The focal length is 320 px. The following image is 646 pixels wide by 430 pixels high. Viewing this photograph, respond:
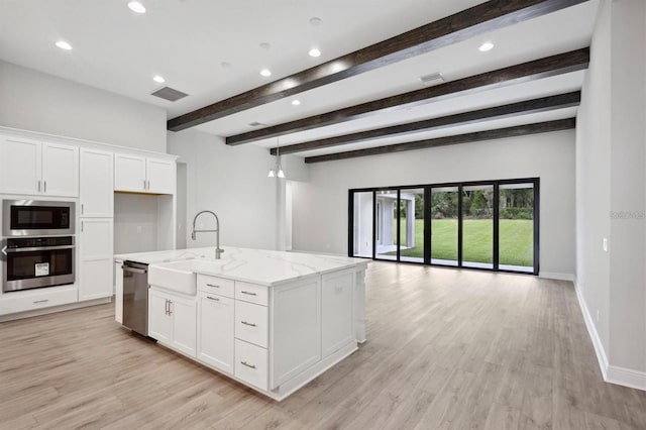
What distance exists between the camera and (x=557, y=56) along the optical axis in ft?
12.6

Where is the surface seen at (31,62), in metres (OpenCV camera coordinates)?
(-3.75, -1.97, 4.12)

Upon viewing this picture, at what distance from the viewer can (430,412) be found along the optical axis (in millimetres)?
2150

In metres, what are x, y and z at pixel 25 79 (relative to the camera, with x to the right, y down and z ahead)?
(-3.99, -1.82, 4.29)

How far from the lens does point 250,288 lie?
91.7 inches

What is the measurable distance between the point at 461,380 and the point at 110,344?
3360 millimetres

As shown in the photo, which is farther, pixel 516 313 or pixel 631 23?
pixel 516 313

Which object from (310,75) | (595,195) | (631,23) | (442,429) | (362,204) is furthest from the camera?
(362,204)

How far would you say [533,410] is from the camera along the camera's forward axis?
2.18m

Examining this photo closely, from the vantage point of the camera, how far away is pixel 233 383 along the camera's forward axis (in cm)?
251

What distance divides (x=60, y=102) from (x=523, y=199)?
8672mm

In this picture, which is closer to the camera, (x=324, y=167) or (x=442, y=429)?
(x=442, y=429)

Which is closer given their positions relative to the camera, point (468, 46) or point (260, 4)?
point (260, 4)

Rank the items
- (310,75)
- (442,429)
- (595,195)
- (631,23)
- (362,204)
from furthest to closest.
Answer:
1. (362,204)
2. (310,75)
3. (595,195)
4. (631,23)
5. (442,429)

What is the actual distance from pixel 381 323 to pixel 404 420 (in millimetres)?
1877

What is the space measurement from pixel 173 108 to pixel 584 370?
262 inches

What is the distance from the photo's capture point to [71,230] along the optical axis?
14.4 ft

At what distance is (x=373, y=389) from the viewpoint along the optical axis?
2.44 metres

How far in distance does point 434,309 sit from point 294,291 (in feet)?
9.35

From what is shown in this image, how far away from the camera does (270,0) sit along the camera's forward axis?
2906 mm

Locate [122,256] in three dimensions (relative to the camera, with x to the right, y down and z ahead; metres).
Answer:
(-2.29, 0.48, 3.66)

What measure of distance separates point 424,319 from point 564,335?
149 cm

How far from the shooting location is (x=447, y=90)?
464 cm
